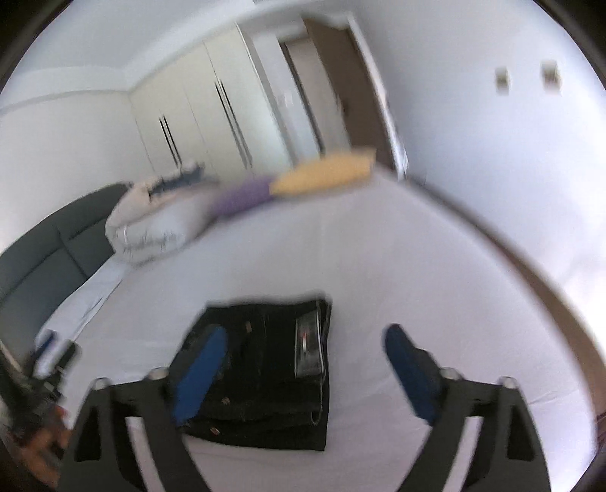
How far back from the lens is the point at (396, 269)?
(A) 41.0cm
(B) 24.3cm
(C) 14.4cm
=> (A)
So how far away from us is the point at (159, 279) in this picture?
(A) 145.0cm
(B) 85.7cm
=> (B)
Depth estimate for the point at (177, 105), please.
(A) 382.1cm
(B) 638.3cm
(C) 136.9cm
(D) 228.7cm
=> (D)
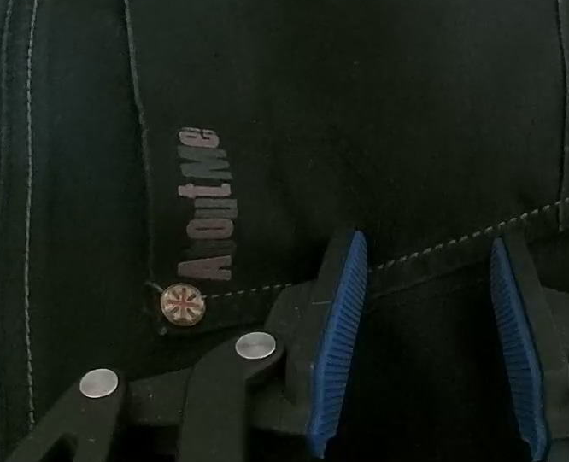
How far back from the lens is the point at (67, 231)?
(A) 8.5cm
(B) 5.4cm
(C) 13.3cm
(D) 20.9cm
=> (C)
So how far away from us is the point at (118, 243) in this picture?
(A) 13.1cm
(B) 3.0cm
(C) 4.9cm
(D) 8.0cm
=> (A)
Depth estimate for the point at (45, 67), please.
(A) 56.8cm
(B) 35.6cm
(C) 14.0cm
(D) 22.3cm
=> (C)
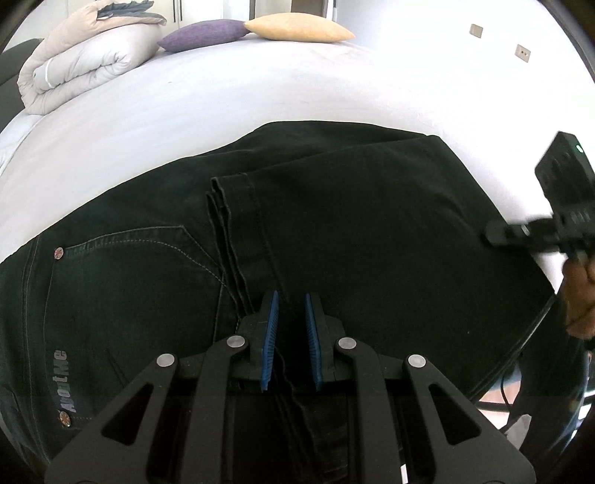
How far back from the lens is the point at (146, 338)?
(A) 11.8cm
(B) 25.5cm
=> (A)
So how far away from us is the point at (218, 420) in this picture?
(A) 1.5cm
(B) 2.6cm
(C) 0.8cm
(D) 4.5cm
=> (D)
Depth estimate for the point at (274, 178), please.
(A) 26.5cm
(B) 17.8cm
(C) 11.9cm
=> (B)
